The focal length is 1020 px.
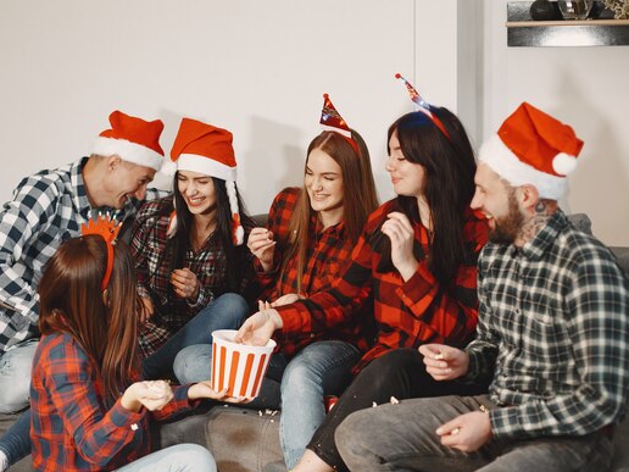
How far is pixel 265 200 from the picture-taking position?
3702mm

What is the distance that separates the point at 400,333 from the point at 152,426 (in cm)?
71

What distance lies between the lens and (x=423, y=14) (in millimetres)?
3282

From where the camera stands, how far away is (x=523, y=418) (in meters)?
2.17

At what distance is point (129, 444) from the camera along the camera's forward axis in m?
2.49

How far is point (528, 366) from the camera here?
2.27 m

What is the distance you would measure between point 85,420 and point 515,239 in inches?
41.6

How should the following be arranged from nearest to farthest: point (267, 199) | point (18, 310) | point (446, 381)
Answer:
point (446, 381), point (18, 310), point (267, 199)

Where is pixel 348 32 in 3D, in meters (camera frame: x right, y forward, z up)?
(0.11, 3.42, 0.68)

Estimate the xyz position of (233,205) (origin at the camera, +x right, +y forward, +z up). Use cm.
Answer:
(-26, 323, 10)

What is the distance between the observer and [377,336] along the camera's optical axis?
2.95 meters

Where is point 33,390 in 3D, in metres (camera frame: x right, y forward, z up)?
(-0.67, 2.41, -0.37)

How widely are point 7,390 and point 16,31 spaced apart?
5.50 feet

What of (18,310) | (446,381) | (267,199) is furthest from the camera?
(267,199)

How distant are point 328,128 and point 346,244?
35cm

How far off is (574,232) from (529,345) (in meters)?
0.27

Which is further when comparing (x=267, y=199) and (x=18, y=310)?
(x=267, y=199)

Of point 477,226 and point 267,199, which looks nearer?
point 477,226

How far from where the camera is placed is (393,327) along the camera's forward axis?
277cm

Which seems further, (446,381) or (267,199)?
(267,199)

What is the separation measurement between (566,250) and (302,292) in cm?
105

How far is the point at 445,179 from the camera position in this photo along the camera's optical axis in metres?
2.72

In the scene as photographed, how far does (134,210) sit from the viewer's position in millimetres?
3407
